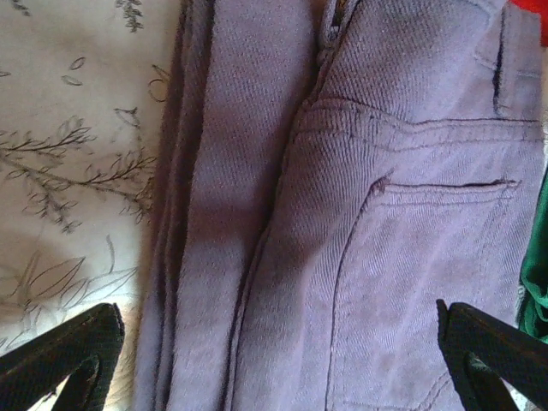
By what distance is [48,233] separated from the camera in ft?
0.330

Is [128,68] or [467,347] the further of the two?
[128,68]

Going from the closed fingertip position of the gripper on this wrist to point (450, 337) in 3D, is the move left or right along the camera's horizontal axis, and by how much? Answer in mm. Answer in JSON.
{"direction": "right", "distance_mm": 46}

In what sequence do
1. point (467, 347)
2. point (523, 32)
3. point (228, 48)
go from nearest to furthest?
point (467, 347)
point (228, 48)
point (523, 32)

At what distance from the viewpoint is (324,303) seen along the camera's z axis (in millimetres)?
135

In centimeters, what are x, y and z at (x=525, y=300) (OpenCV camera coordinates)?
(22.7, 8.7, 29.9)

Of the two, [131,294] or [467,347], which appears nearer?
[467,347]

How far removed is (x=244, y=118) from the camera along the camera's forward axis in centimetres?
11.0

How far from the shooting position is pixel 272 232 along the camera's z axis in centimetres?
11.5

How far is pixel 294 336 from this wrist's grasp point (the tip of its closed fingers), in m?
0.025

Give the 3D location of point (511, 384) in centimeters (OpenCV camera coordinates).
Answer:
(4.8, 3.7, 6.8)

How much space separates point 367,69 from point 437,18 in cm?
2.4

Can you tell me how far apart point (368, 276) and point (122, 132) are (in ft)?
0.382

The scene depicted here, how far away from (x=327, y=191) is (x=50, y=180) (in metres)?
0.085

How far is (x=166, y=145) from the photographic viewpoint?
115 mm

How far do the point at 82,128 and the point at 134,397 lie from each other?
0.317 feet

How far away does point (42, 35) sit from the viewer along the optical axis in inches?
3.66

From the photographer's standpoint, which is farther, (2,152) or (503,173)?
(503,173)

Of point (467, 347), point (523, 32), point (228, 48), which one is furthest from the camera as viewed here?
point (523, 32)

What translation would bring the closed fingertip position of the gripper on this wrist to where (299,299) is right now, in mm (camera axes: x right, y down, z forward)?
(7, 0, 20)

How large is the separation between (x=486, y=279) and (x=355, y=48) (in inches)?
6.90

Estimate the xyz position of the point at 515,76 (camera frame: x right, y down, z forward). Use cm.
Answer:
(12.3, -6.5, 16.8)

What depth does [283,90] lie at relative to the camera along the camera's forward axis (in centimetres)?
11.4

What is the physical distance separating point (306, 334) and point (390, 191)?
68 millimetres

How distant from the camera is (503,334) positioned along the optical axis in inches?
2.75

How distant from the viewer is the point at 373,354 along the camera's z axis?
0.546 feet

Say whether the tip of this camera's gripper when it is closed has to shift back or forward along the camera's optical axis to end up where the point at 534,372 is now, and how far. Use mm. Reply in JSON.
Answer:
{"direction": "back", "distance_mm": 35}
